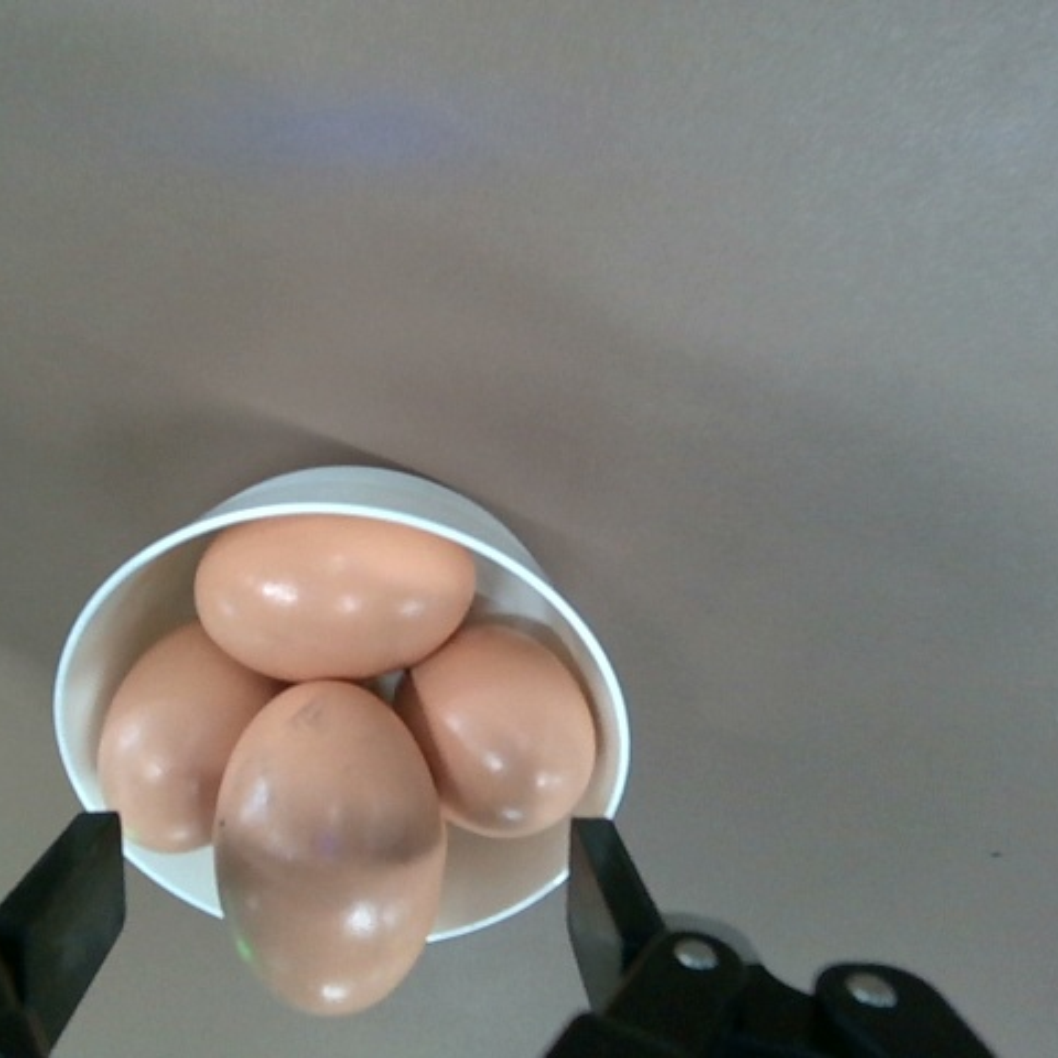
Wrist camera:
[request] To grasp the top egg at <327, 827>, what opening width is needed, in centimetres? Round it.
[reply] about 4 cm
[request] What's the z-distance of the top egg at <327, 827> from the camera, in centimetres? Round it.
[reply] about 15 cm
